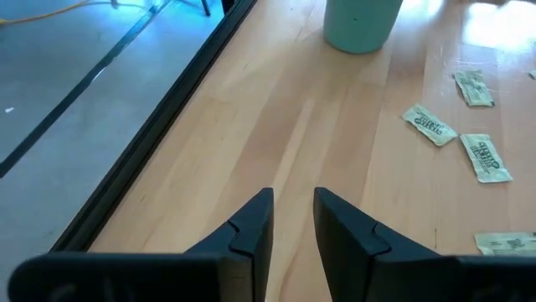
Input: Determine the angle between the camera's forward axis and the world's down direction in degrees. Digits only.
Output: 32
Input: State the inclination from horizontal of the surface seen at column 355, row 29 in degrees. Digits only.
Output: 87
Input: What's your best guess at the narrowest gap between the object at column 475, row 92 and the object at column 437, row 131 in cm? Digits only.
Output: 5.0
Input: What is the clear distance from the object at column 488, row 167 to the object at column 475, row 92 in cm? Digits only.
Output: 4.7
